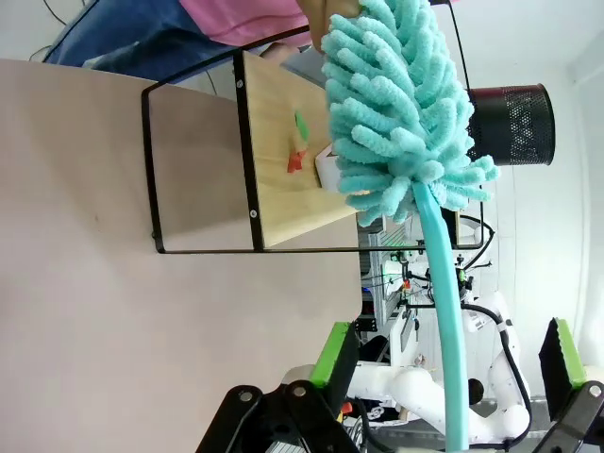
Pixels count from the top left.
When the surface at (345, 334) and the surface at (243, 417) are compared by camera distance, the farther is the surface at (345, 334).
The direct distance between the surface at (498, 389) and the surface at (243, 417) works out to 82.4 cm.
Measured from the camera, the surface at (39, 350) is 25.7 cm away.
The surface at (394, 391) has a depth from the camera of 93.8 cm.
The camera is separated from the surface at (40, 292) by 27.0 cm.
